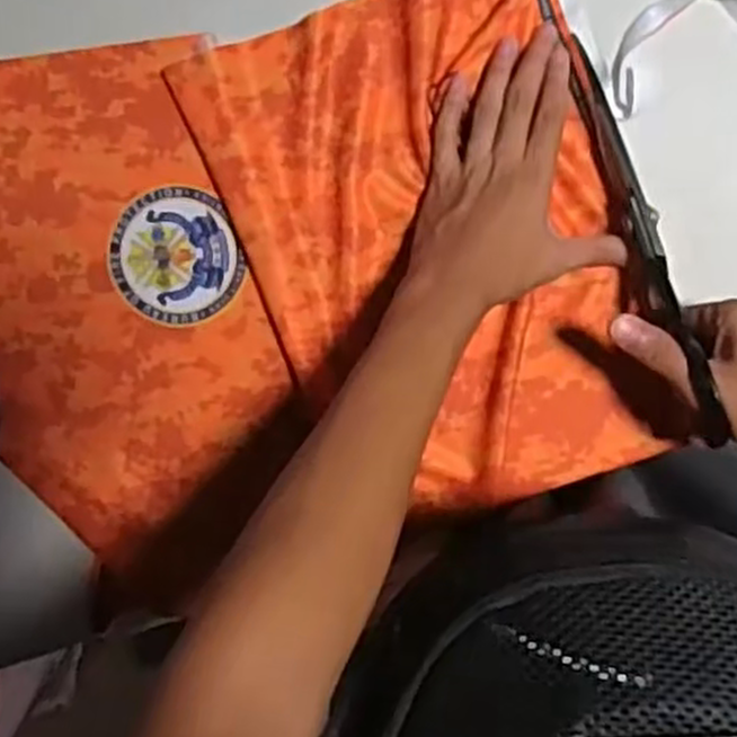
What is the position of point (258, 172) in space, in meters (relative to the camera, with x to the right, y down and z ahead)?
(-0.068, -0.124, 0.539)

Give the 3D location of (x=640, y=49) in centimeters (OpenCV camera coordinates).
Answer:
(16.1, -19.2, 50.9)

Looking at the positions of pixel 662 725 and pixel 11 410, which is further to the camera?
pixel 11 410

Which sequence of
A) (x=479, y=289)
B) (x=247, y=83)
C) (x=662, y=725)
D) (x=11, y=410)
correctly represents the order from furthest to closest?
(x=11, y=410)
(x=247, y=83)
(x=479, y=289)
(x=662, y=725)

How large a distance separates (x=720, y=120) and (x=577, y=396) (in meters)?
0.19

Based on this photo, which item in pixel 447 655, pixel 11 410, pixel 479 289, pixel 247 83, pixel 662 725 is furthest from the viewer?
pixel 11 410

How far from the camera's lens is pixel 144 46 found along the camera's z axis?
21.14 inches

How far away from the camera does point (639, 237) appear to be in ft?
1.65

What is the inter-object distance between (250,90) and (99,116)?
99 millimetres

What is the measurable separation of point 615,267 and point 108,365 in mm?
325

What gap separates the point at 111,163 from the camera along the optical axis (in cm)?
55.1

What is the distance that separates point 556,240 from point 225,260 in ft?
0.67

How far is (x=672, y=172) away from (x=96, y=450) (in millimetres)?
402

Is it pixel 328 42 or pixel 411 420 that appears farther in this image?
pixel 328 42

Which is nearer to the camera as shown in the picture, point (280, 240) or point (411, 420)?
point (411, 420)

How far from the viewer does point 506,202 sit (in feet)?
1.63

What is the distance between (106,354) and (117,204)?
9.6cm

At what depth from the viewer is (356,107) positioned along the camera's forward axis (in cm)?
53.4

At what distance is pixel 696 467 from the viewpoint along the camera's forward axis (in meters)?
0.62

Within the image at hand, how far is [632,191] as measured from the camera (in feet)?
1.65

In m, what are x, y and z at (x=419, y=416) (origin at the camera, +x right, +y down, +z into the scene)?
(0.024, 0.020, 0.430)

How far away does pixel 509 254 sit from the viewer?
490 millimetres

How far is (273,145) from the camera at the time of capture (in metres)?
0.54
